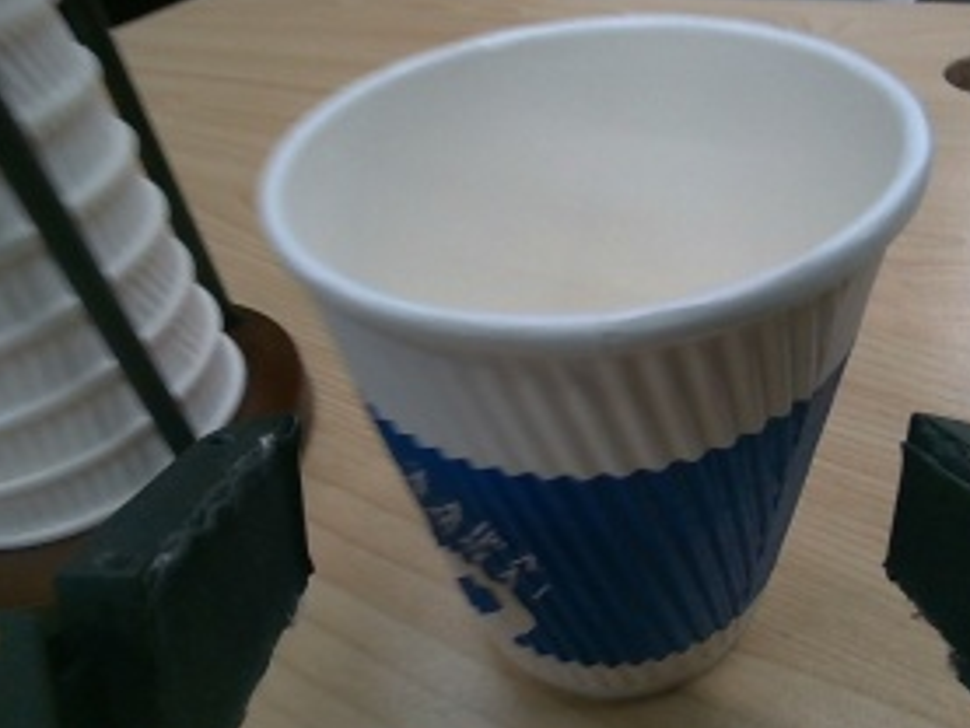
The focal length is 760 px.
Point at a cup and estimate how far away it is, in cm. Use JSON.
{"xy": [586, 211], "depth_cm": 13.0}
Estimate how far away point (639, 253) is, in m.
0.131
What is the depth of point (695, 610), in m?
0.108
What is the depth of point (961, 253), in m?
0.217
